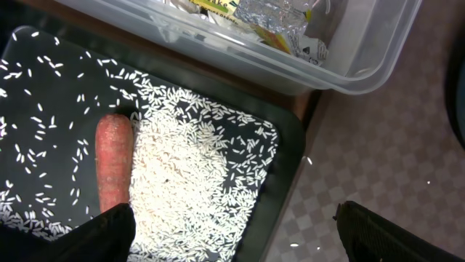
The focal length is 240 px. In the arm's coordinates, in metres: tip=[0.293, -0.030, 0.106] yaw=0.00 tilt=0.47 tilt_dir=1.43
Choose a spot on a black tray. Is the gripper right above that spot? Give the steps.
Black tray: pixel (18, 15)
Where the gripper would land: (223, 171)
Error right in the picture ≈ -0.173 m
Error up in the picture ≈ 0.131 m
Picture right, in the arm's axes = (cos(yaw), sin(yaw)) = (cos(0.00), sin(0.00)) = (1.000, 0.000)
Picture up, in the arm's axes = (-sin(yaw), cos(yaw)) = (0.000, 1.000)
Move = error right × picture right + error up × picture up = -0.173 × (1.000, 0.000) + 0.131 × (0.000, 1.000) = (-0.173, 0.131) m
Target = tip + move = (0.293, -0.030) + (-0.173, 0.131) = (0.120, 0.101) m
Distance to move = √((-0.173)² + 0.131²) = 0.217 m
Lined up (within 0.02 m)? 0.217 ≥ 0.02, so no
